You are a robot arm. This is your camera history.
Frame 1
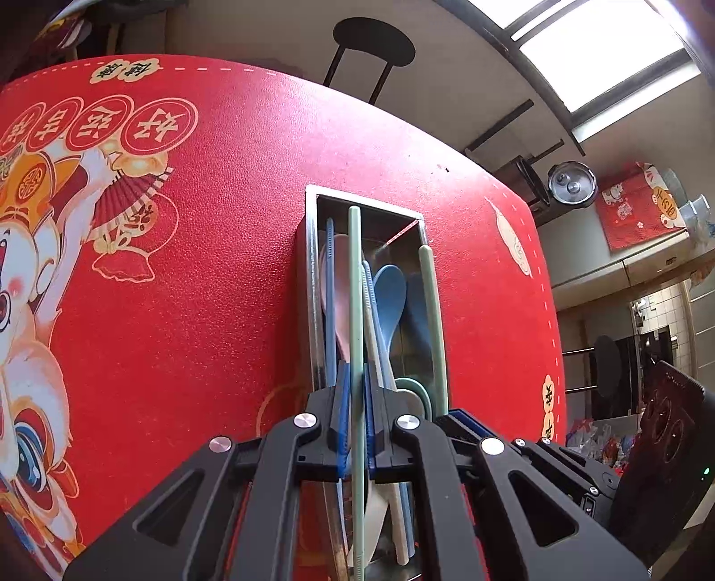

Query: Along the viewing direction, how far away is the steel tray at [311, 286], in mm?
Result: 144
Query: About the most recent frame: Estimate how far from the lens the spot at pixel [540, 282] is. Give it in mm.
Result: 390
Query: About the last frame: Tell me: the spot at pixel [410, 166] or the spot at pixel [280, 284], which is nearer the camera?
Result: spot at pixel [280, 284]
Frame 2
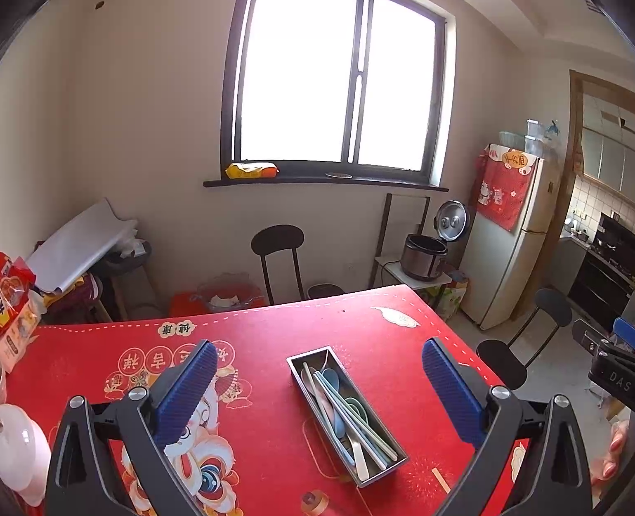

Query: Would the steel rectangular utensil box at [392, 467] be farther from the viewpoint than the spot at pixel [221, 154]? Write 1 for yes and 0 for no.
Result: 0
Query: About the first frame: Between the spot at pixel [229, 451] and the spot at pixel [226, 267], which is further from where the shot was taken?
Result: spot at pixel [226, 267]
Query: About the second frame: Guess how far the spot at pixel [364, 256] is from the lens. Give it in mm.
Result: 1649
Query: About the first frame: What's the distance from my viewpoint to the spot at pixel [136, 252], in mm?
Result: 133
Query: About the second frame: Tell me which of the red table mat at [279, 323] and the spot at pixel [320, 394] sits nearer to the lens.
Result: spot at pixel [320, 394]
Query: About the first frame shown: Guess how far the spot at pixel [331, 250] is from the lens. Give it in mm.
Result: 173
